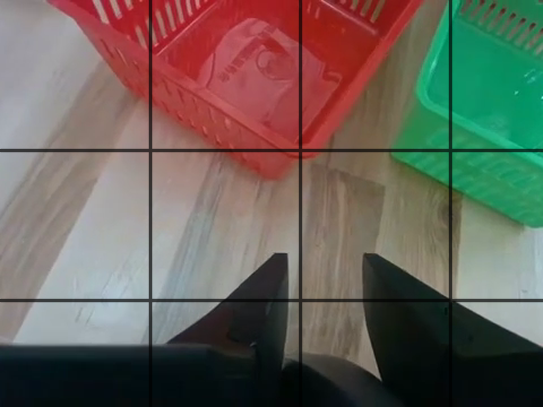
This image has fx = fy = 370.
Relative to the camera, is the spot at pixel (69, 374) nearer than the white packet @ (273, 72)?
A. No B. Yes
B
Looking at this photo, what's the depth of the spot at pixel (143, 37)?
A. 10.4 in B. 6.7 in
B
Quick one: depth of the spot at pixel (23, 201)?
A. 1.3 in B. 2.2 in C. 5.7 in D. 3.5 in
C
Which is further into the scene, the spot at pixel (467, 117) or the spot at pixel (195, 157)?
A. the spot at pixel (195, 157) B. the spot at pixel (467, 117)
B
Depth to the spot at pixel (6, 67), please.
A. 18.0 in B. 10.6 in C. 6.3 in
C
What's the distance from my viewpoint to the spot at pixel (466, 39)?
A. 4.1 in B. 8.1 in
B
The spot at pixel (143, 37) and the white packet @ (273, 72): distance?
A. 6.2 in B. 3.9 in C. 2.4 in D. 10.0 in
C
